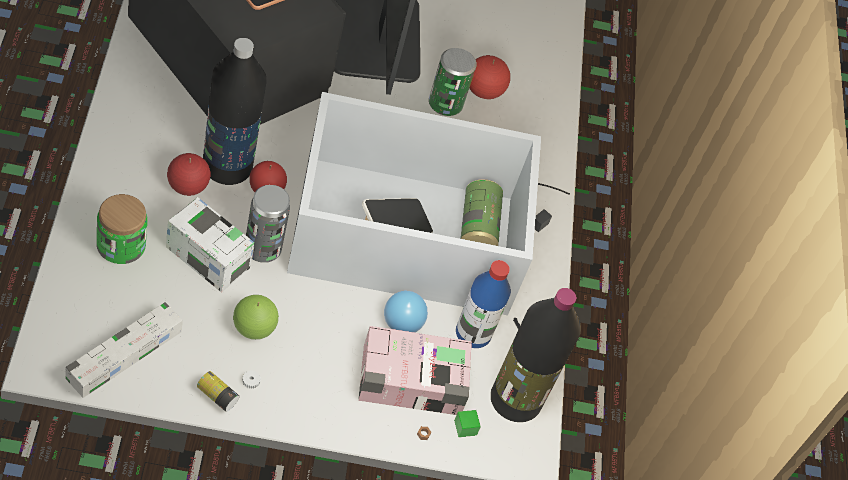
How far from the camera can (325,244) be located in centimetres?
244.0

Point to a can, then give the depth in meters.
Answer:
(482, 212), 2.581 meters

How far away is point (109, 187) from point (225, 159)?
0.203 meters

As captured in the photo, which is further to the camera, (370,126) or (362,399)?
(370,126)

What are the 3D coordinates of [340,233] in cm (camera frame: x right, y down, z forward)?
(-13.4, -1.0, 241.1)

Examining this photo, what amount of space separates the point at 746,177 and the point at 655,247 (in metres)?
0.575

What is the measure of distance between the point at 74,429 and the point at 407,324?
863mm

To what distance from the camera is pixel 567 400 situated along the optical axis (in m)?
3.201

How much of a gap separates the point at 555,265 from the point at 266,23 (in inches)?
25.56

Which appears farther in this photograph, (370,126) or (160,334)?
(370,126)

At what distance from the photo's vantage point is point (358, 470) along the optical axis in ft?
9.890

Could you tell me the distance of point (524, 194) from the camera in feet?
8.335

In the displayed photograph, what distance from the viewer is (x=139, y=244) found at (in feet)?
8.001

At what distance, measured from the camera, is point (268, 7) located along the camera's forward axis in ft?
8.408

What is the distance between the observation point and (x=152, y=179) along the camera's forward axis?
257.5 cm

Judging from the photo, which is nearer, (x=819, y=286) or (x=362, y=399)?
(x=819, y=286)

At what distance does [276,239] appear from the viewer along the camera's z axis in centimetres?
246.7

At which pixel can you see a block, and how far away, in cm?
(467, 423), 238.2 cm

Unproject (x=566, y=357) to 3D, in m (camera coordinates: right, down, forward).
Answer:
(0.217, 0.179, 2.293)
